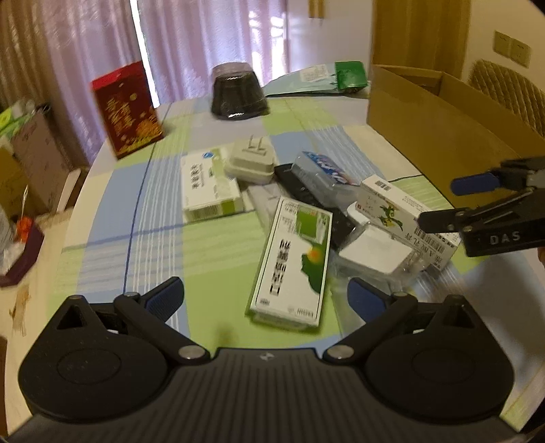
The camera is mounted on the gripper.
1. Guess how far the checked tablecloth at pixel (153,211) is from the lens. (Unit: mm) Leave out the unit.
319
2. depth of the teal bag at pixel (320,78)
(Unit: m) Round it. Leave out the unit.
0.56
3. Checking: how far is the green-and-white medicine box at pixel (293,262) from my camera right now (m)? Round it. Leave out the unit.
0.21
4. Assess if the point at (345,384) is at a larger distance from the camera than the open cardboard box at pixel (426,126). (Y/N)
N
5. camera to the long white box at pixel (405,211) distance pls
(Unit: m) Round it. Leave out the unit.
0.22
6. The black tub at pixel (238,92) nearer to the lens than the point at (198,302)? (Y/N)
N
